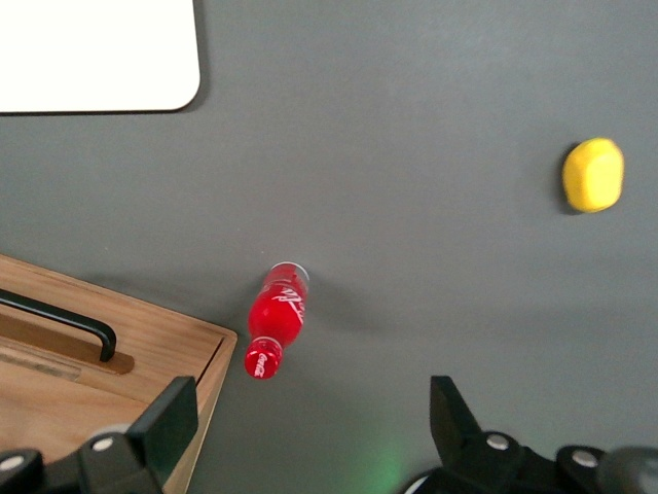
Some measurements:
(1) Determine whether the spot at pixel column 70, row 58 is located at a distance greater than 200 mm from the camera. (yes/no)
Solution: yes
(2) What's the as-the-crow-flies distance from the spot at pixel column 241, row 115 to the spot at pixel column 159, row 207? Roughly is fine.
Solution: 143 mm
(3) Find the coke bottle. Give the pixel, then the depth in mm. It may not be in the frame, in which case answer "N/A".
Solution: column 276, row 332, 356 mm
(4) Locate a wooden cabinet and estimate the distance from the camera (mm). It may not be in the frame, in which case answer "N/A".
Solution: column 94, row 381, 338 mm
